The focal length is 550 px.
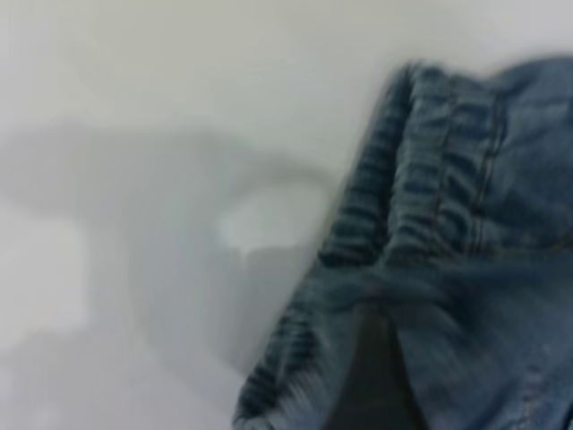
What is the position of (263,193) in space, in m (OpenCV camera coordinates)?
(-0.012, -0.011, 0.221)

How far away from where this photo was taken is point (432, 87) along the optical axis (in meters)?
0.240

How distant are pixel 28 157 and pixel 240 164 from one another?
0.249 feet

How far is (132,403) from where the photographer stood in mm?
202

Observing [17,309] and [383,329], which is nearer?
[383,329]

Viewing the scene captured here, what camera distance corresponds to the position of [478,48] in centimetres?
25.6

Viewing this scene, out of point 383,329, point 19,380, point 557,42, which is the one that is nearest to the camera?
point 383,329

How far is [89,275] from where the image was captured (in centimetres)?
20.0

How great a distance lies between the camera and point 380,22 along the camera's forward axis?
0.790 feet

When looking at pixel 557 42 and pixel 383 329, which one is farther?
pixel 557 42

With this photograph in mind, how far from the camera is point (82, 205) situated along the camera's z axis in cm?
20.0

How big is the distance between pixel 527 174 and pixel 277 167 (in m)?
0.109

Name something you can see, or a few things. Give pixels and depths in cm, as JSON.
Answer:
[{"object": "waistband", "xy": [430, 206], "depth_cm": 22.6}]

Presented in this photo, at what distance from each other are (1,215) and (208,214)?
0.234 feet

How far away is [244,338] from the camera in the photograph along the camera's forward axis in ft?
0.707

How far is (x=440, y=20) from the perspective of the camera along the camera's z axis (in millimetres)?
250

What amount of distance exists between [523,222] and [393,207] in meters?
0.058

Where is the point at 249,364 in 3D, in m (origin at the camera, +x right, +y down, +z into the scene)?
(-0.017, 0.056, 0.216)
